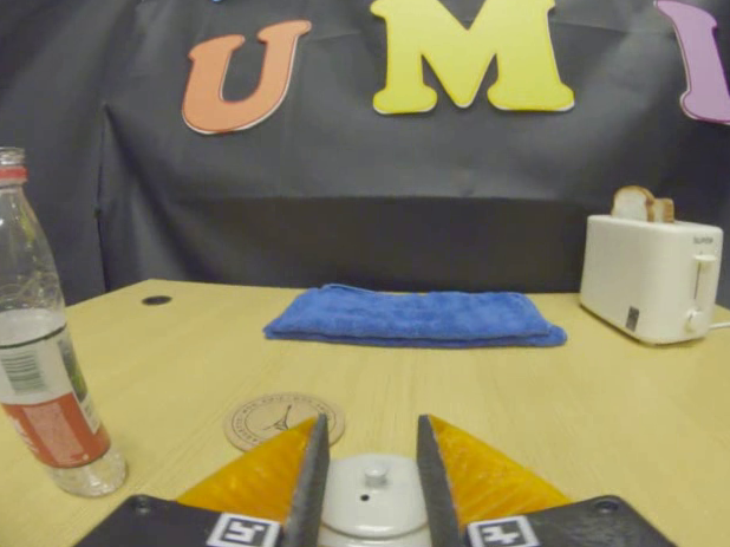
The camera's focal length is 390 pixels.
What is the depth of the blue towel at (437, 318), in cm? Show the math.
Physical size ≈ 33.2 cm
Edge pixels: (283, 312), (551, 323)
Size in pixels = √((551 − 283)² + (323 − 312)²) = 268 px
Depth = focal length × physical size ÷ size in pixels = 390 × 33.2 ÷ 268 = 48.3 cm
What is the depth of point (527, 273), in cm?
61.3
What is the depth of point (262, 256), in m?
0.746
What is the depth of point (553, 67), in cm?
49.1
